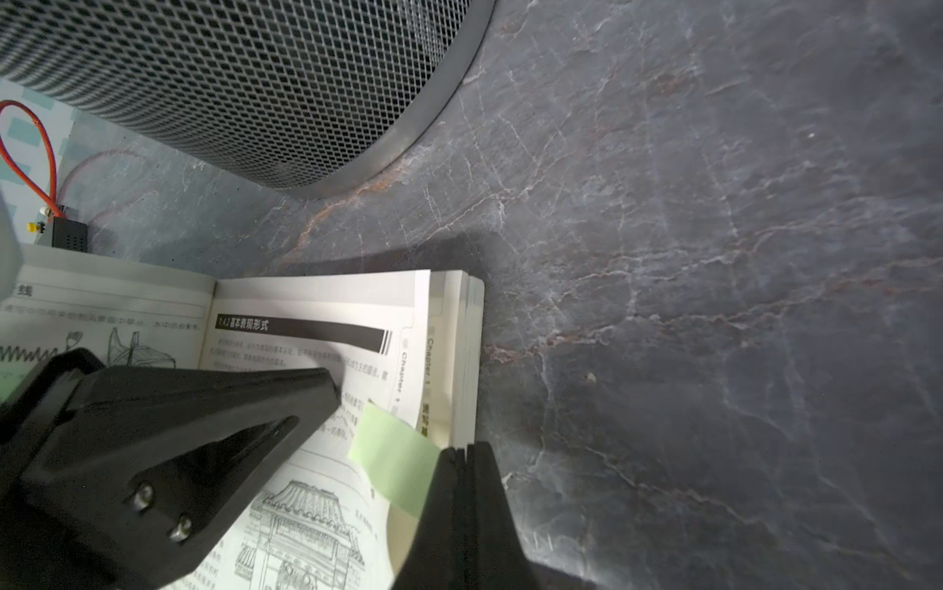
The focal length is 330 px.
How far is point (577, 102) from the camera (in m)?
0.140
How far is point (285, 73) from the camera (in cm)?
12.7
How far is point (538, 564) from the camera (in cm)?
11.2
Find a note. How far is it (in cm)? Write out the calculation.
Location: (393, 455)
Opposite edges: (375, 490), (411, 427)
Apparent span = sqrt((411 - 375)^2 + (490 - 427)^2) = 73 px
True span ≈ 2.6 cm
Distance from the camera = focal length * true span / apparent span = 330 * 2.6 / 73 = 11.8 cm
